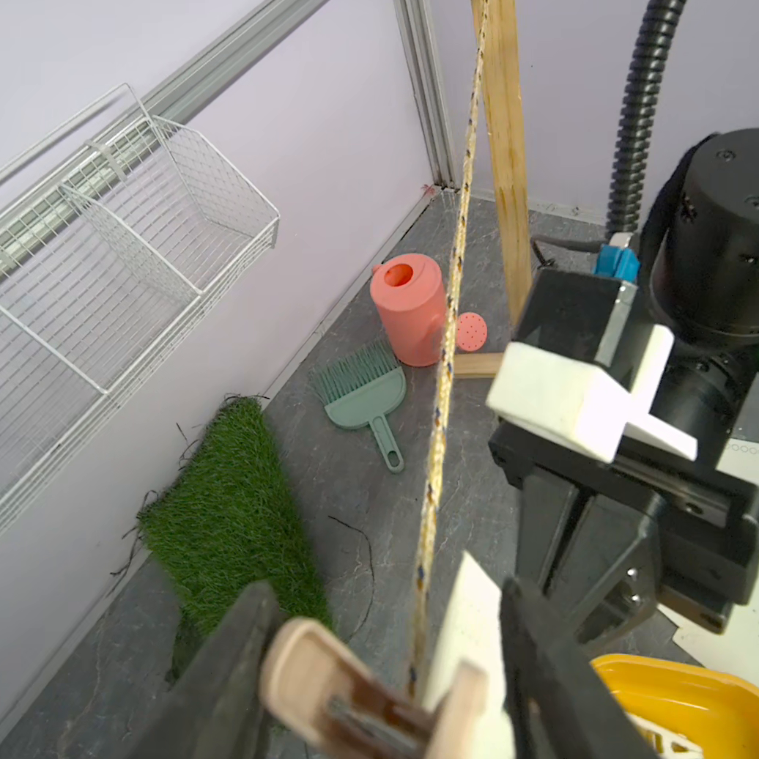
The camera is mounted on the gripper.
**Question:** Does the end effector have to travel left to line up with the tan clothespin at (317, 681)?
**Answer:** Yes

